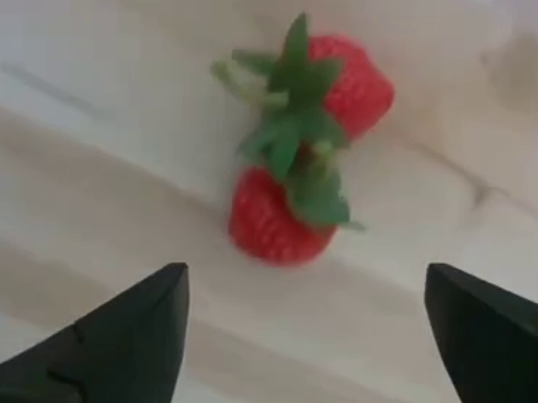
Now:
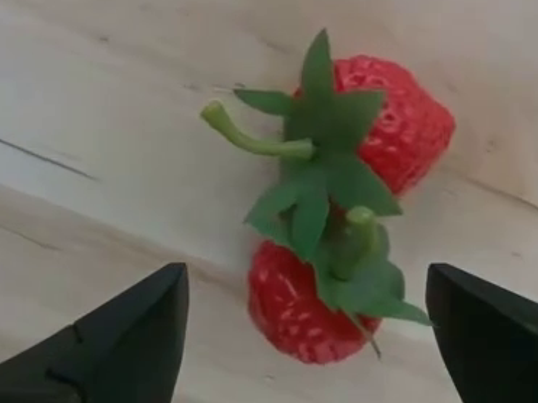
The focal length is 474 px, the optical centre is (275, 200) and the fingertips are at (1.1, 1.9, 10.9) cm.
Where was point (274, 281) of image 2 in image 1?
[253, 200]
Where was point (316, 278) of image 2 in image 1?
[286, 197]
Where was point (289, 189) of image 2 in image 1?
[270, 125]
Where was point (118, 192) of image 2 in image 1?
[123, 128]
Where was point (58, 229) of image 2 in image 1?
[70, 158]
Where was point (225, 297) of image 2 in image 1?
[205, 221]
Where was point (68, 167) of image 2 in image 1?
[85, 106]
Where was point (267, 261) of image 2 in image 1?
[249, 183]
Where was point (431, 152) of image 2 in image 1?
[377, 109]
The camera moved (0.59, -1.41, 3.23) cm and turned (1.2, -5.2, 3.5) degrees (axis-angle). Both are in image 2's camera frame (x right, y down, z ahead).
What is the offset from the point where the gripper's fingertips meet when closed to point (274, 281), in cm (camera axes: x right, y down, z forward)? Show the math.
In image 1: (253, 200)
Lens distortion: small
Without the rotation = (253, 200) rotated by (-1.2, 5.2, -3.5) degrees = (296, 210)
Shift in y = 210 - 281 = -71 px
Pixels from centre = 210 - 200 = 10 px
Depth = (focal length * move down - pixels from centre * move ahead) / shift = (474 * (-1.41) - 10 * 3.23) / (-71) = (-668.34 - 32.3) / (-71) = -700.64 / (-71) = 9.9 cm
Right of the camera = (x - centre x) * depth / focal length = (274 - 275) * 9.9 / 474 = 0.0 cm
Down from the camera = (y - centre y) * depth / focal length = (281 - 200) * 9.9 / 474 = 1.7 cm
Offset = (right, down, depth) - fingertips = (0.0, 1.7, 9.9) - (1.1, 1.9, 10.9) = (-1.1, -0.2, -1.0) cm
Is that point where the fingertips would close? yes
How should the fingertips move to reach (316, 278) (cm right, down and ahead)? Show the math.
In image 1: (286, 197)
Lens distortion: small
Without the rotation = (286, 197) rotated by (-1.2, 5.2, -3.5) degrees = (329, 205)
Shift in y = 205 - 278 = -73 px
Pixels from centre = 205 - 200 = 5 px
Depth = (focal length * move down - pixels from centre * move ahead) / shift = (474 * (-1.41) - 5 * 3.23) / (-73) = (-668.34 - 16.15) / (-73) = -684.49 / (-73) = 9.4 cm
Right of the camera = (x - centre x) * depth / focal length = (316 - 275) * 9.4 / 474 = 0.8 cm
Down from the camera = (y - centre y) * depth / focal length = (278 - 200) * 9.4 / 474 = 1.5 cm
Offset = (right, down, depth) - fingertips = (0.8, 1.5, 9.4) - (1.1, 1.9, 10.9) = (-0.3, -0.4, -1.5) cm
Is that point where the fingertips would close? yes
